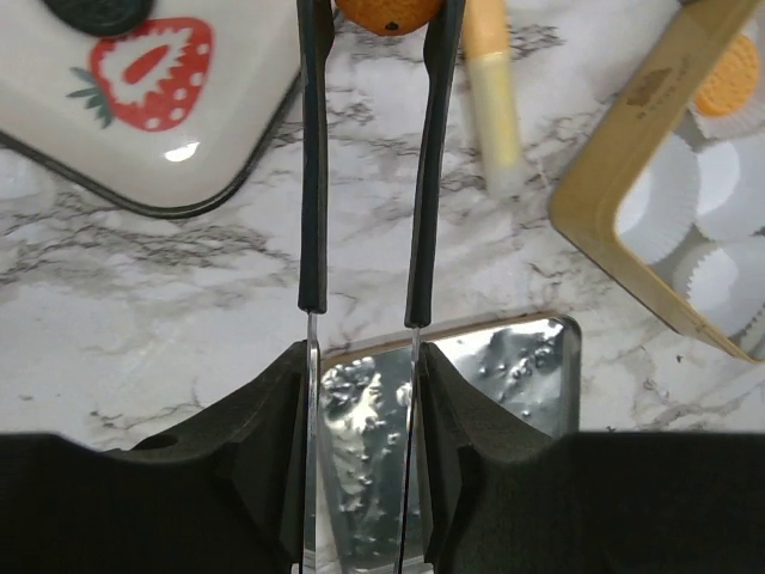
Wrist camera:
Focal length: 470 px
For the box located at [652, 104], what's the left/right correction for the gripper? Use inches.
right by 6.1 in
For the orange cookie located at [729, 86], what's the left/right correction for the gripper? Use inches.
right by 8.6 in
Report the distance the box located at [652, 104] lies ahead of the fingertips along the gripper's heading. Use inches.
approx. 6.5 in
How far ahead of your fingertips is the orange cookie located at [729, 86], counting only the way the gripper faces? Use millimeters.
approx. 200 mm
